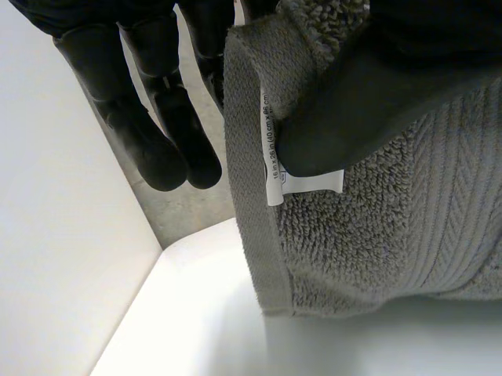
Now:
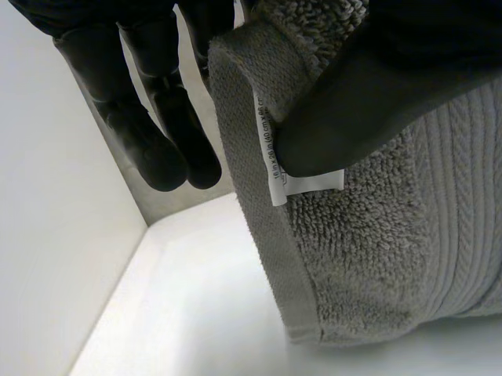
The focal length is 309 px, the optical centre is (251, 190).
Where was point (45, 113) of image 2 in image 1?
[38, 116]
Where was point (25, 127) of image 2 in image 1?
[9, 129]
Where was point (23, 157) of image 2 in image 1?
[1, 163]
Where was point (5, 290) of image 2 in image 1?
out of view
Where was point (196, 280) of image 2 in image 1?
[215, 320]
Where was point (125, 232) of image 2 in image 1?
[134, 256]
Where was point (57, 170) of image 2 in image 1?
[49, 181]
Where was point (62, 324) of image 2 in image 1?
out of view
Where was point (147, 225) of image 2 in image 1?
[162, 248]
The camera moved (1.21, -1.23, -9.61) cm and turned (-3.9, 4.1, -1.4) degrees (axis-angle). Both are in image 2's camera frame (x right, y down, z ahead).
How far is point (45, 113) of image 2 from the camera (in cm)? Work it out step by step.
Same point in image 1: (38, 116)
Lens distortion: small
Without the rotation = (38, 116) rotated by (3.9, -4.1, 1.4) degrees = (1, 83)
Disparity in x = 1 − 45 = -44 px
Pixels from centre = 1 − 251 = -250 px
Depth = (focal length × move right − pixels from centre × move ahead) / disparity = (309 × 1.21 − (-250) × (-9.61)) / (-44) = (373.89 − 2402.5) / (-44) = -2028.61 / (-44) = 46.1 cm
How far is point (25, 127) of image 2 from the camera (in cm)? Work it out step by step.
Same point in image 1: (9, 129)
Lens distortion: small
Without the rotation = (9, 129) rotated by (3.9, -4.1, 1.4) degrees = (-32, 96)
Disparity in x = -32 − 25 = -57 px
Pixels from centre = -32 − 251 = -283 px
Depth = (focal length × move right − pixels from centre × move ahead) / disparity = (309 × 1.21 − (-283) × (-9.61)) / (-57) = (373.89 − 2719.63) / (-57) = -2345.74 / (-57) = 41.2 cm
